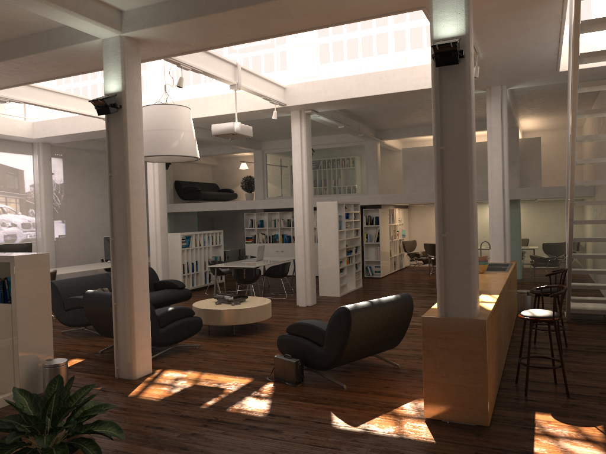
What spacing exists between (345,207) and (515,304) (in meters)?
6.13

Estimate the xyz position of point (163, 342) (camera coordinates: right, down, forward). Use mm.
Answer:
(-2320, 1926, 8736)

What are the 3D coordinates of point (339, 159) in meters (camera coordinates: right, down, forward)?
(1.40, -2.57, 19.88)

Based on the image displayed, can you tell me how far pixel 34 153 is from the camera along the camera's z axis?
1733 cm

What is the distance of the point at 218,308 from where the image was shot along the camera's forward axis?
10217mm

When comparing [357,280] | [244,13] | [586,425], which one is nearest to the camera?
[586,425]

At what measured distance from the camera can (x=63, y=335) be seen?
427 inches

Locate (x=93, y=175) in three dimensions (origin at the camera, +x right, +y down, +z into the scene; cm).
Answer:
(-786, -195, 1973)

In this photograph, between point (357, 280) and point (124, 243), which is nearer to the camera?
point (124, 243)

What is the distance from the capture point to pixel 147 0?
23.5 feet

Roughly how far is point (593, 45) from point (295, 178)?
7013 mm

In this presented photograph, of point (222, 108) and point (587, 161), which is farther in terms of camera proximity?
point (222, 108)

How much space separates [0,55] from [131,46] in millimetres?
2609

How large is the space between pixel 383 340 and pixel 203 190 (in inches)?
738

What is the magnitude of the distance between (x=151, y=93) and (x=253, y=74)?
5.68m

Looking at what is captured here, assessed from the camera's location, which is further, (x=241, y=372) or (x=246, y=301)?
(x=246, y=301)

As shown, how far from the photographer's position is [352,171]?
64.6 feet

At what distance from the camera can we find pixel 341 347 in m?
6.85

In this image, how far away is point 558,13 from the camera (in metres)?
7.20

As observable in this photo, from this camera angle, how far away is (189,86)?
1526 centimetres

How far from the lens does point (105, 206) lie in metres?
20.2

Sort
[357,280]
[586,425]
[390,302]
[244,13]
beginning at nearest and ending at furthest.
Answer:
[586,425]
[244,13]
[390,302]
[357,280]

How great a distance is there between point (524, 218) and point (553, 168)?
4885 mm
